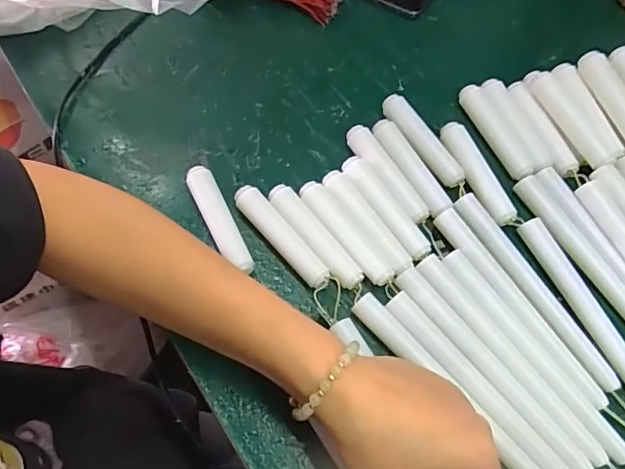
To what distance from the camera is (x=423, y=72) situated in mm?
434

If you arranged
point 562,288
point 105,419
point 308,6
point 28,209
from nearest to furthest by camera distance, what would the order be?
point 28,209 → point 562,288 → point 308,6 → point 105,419

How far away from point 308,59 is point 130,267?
263mm

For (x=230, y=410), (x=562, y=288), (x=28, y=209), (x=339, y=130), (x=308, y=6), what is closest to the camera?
(x=28, y=209)

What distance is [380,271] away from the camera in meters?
0.326

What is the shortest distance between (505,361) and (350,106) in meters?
0.230

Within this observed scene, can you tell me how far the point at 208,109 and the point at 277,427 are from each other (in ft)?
0.854

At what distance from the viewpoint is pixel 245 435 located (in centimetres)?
28.7

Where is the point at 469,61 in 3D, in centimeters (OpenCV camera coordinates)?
(14.1, -15.6, 44.9)

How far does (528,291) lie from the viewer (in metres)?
0.339

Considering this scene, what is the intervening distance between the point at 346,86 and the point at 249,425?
0.284 m

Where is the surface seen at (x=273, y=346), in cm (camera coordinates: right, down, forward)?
(-2.0, 5.5, 23.7)

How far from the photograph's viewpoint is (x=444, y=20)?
1.499 ft

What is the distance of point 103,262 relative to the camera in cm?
26.0

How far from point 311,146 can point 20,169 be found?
0.212 meters

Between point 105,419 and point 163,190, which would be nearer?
point 163,190

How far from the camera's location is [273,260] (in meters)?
0.340

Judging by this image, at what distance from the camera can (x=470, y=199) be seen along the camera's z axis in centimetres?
35.6

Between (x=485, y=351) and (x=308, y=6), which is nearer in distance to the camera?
(x=485, y=351)

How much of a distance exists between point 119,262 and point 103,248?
0.012 m

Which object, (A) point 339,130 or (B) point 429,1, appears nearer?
(A) point 339,130

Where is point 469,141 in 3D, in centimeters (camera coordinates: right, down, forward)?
(11.8, -7.0, 37.3)

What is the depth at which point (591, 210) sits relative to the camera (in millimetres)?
355
